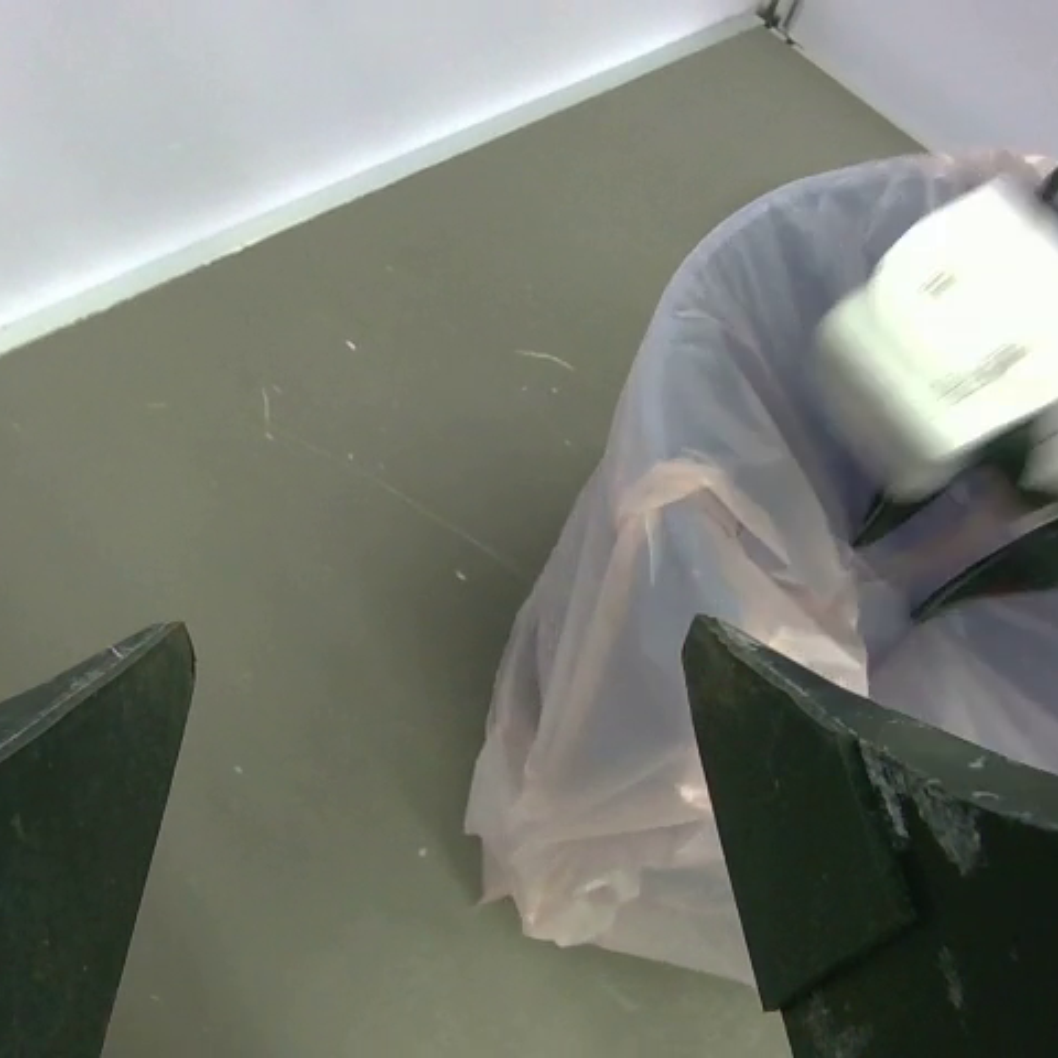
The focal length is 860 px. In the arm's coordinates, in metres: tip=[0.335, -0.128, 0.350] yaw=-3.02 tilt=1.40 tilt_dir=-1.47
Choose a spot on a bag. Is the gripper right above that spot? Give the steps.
Bag: at (721, 505)
Spot straight below the gripper: (394, 896)
Gap right in the picture ~ 0.081 m
Gap up in the picture ~ 0.065 m
Picture right, in the arm's axes = (cos(yaw), sin(yaw)) = (cos(-3.02), sin(-3.02)) = (-0.993, -0.121)
Picture up, in the arm's axes = (-sin(yaw), cos(yaw)) = (0.121, -0.993)
Move = gap right * picture right + gap up * picture up = 0.081 * (-0.993, -0.121) + 0.065 * (0.121, -0.993) = (-0.073, -0.074) m
New position = tip + move = (0.335, -0.128) + (-0.073, -0.074) = (0.262, -0.202) m
Distance to move = sqrt((-0.073)**2 + (-0.074)**2) = 0.104 m
Lined up (within 0.02 m)? 0.104 >= 0.02, so no
